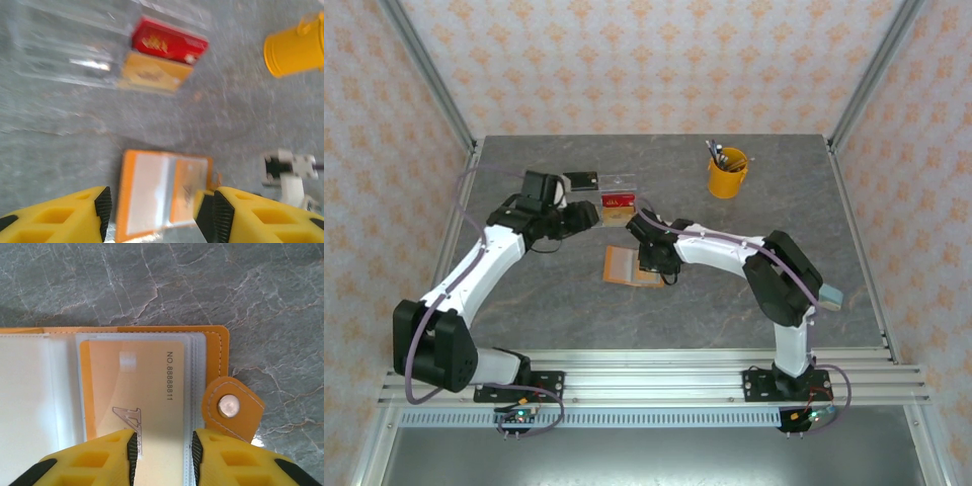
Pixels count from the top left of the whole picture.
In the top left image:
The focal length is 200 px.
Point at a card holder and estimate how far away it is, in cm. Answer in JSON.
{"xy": [152, 195], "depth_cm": 25.9}
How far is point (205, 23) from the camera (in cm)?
33.1
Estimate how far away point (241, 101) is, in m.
0.369
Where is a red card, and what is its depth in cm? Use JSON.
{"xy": [170, 41], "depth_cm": 21.7}
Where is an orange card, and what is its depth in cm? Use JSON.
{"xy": [152, 75], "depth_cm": 24.4}
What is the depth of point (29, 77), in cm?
20.4
